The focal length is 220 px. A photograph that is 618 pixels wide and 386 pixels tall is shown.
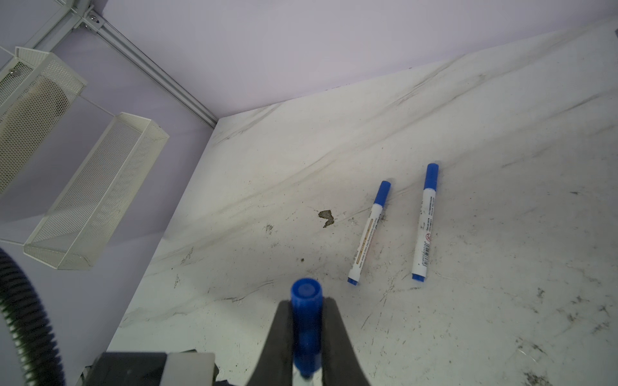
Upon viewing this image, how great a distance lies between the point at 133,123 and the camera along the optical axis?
546 millimetres

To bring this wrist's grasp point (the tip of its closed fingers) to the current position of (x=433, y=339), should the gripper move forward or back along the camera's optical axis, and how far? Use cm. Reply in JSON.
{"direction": "forward", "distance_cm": 12.4}

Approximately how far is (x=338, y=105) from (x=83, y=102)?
1.985 feet

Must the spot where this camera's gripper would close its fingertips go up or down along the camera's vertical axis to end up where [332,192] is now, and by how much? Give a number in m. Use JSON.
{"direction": "up", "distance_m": 0.042}

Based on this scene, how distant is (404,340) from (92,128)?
75.3 cm

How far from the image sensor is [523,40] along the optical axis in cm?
29.2

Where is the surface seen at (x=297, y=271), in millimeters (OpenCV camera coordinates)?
(-12, 122, 336)

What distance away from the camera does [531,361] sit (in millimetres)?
180

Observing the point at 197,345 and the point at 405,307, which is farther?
the point at 197,345

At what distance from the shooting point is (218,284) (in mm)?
418

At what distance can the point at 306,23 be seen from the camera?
37.9cm

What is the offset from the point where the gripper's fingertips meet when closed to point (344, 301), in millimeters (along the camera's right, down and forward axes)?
(52, 88, 186)

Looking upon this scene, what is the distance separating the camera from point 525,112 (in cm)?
25.6

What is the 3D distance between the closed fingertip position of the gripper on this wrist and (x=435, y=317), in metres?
0.20

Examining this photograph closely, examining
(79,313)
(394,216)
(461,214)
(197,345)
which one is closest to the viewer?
(461,214)

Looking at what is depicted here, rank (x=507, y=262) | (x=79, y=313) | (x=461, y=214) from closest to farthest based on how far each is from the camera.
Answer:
(x=507, y=262)
(x=461, y=214)
(x=79, y=313)

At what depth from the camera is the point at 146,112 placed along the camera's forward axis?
0.62 m

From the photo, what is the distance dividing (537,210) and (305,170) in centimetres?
31.0

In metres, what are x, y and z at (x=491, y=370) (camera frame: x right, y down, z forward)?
(0.164, 0.151, 0.190)

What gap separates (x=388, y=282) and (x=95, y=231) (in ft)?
1.83

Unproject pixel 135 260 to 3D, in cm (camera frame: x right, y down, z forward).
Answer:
(-48.4, 19.5, 61.7)

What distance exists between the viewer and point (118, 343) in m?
0.52

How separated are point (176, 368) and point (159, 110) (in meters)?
0.74

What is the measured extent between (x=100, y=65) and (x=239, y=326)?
673 millimetres

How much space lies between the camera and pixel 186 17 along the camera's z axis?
450 mm

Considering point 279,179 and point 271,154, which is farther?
point 271,154

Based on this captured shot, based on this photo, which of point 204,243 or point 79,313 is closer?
point 204,243
